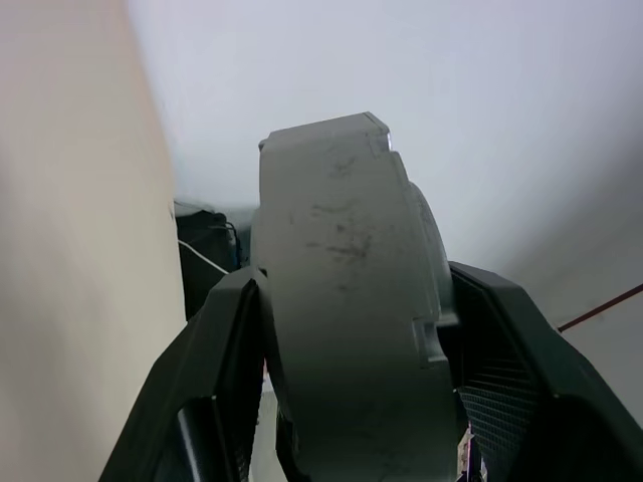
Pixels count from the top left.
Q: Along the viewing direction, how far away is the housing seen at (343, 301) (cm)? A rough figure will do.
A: approx. 7 cm
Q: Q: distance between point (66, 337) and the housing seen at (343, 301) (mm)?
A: approx. 201 mm
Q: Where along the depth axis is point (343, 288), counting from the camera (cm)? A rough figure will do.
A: approx. 7 cm
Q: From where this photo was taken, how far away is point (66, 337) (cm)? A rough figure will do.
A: approx. 21 cm
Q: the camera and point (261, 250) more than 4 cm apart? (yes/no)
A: yes
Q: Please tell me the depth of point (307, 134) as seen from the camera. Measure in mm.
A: approx. 100 mm
